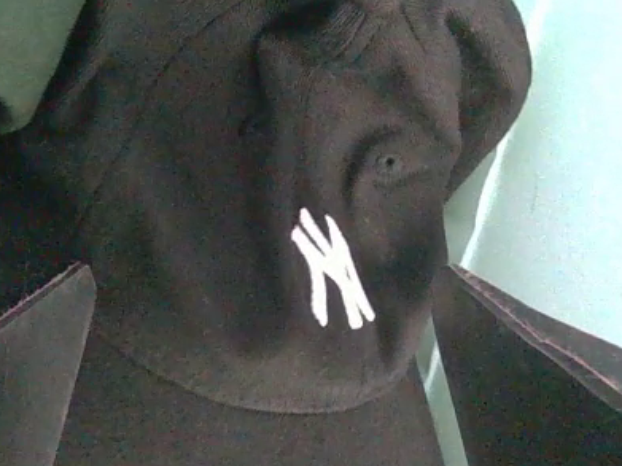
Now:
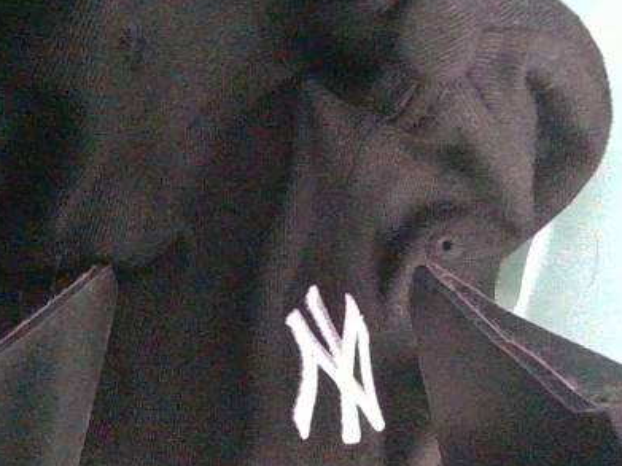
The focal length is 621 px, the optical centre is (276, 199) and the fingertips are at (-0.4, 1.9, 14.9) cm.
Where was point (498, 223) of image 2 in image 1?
[429, 139]
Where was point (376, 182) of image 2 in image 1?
[333, 109]
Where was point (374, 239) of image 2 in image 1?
[337, 161]
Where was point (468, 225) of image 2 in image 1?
[404, 142]
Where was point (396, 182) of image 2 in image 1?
[348, 108]
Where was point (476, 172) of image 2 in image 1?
[409, 95]
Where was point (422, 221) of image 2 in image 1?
[369, 143]
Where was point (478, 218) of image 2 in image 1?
[412, 136]
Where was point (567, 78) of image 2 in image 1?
[484, 24]
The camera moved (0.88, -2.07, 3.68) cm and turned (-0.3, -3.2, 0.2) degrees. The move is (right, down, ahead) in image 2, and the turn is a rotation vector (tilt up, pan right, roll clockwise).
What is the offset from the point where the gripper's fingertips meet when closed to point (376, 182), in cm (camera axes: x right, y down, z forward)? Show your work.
Same point in image 1: (333, 109)
Lens distortion: small
Without the rotation = (333, 109) rotated by (0.3, 3.2, -0.2) degrees = (368, 105)
Parallax in y = 105 − 182 = -77 px
Pixels from centre = 105 − 199 = -94 px
Depth = (focal length × move down − pixels from centre × move ahead) / parallax = (621 × (-2.07) − (-94) × 3.68) / (-77) = (-1285.47 − (-345.92)) / (-77) = -939.55 / (-77) = 12.2 cm
Right of the camera = (x − centre x) × depth / focal length = (376 − 276) × 12.2 / 621 = 2.0 cm
Down from the camera = (y − centre y) × depth / focal length = (182 − 199) × 12.2 / 621 = -0.3 cm
Offset = (right, down, depth) − fingertips = (2.0, -0.3, 12.2) − (-0.4, 1.9, 14.9) = (2.4, -2.2, -2.7) cm
If I closed now, would that point be between the fingertips? no
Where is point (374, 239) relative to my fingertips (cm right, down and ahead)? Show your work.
Same point in image 1: (337, 161)
Lens distortion: small
Without the rotation = (337, 161) rotated by (0.3, 3.2, -0.2) degrees = (372, 157)
Parallax in y = 157 − 239 = -82 px
Pixels from centre = 157 − 199 = -42 px
Depth = (focal length × move down − pixels from centre × move ahead) / parallax = (621 × (-2.07) − (-42) × 3.68) / (-82) = (-1285.47 − (-154.56)) / (-82) = -1130.91 / (-82) = 13.8 cm
Right of the camera = (x − centre x) × depth / focal length = (374 − 276) × 13.8 / 621 = 2.2 cm
Down from the camera = (y − centre y) × depth / focal length = (239 − 199) × 13.8 / 621 = 0.9 cm
Offset = (right, down, depth) − fingertips = (2.2, 0.9, 13.8) − (-0.4, 1.9, 14.9) = (2.6, -1.0, -1.1) cm
If I closed now, would that point be between the fingertips? maybe
